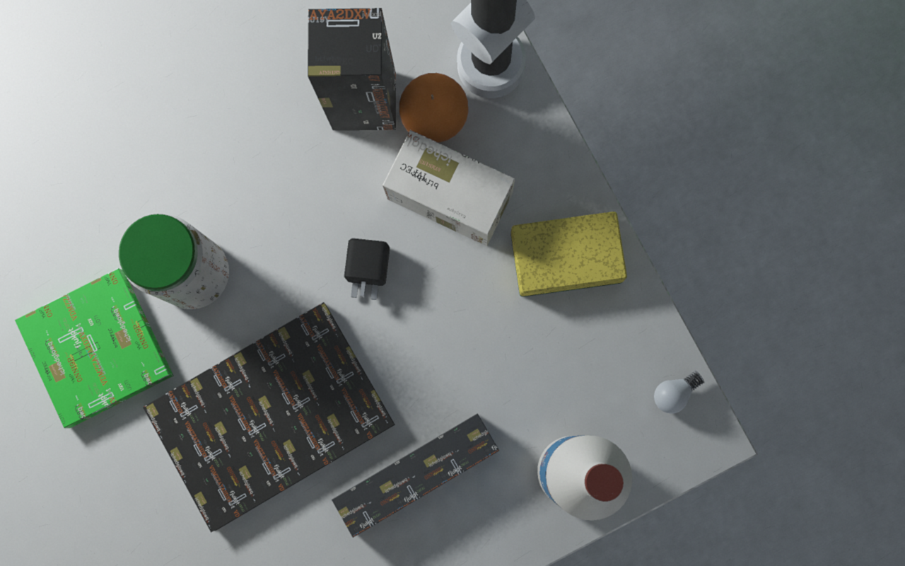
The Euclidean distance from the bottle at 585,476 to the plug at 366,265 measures 0.39 m.
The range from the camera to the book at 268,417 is 1.21 m.
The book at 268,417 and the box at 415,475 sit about 0.17 m from each other.
